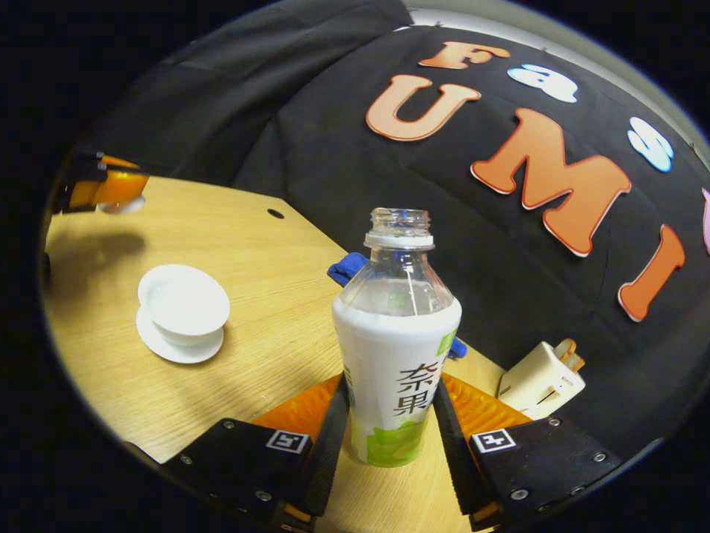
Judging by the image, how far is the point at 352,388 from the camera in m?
0.10

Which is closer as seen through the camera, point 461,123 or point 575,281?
point 575,281

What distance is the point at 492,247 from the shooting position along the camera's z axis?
0.44 meters

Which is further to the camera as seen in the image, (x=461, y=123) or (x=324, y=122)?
(x=324, y=122)

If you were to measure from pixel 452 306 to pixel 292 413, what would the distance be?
91 mm

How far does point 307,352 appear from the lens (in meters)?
0.25

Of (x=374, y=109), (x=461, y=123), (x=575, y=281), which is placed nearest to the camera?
(x=575, y=281)

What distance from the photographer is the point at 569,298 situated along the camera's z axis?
0.35 metres

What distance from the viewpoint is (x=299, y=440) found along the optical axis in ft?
0.21

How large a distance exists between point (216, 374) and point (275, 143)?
90.5cm

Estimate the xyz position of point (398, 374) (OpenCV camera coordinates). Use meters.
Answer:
(0.016, 0.049, 0.084)

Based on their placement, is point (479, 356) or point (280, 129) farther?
point (280, 129)

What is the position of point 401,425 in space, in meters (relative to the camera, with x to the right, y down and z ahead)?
(0.021, 0.095, 0.098)

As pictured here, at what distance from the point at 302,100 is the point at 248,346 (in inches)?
38.18

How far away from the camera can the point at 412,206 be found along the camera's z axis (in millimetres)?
527

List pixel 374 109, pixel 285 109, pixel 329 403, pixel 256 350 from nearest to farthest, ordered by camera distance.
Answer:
pixel 329 403 < pixel 256 350 < pixel 374 109 < pixel 285 109

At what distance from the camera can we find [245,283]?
0.994 feet

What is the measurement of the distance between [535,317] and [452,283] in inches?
8.45

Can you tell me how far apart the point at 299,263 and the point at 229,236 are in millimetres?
146

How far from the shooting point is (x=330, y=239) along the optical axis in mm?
657

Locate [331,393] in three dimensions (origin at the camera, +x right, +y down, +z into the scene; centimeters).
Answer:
(-1.5, 7.6, 11.0)

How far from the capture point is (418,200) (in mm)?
517

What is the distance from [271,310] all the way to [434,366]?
242mm
